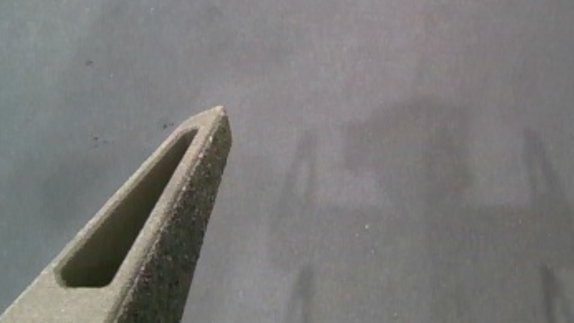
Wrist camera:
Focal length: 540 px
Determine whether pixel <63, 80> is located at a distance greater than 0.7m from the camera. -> no
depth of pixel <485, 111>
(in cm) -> about 24cm
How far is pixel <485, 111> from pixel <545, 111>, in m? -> about 0.03m
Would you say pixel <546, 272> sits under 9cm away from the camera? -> no
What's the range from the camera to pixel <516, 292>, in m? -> about 0.21m
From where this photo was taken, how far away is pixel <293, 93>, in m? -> about 0.26m
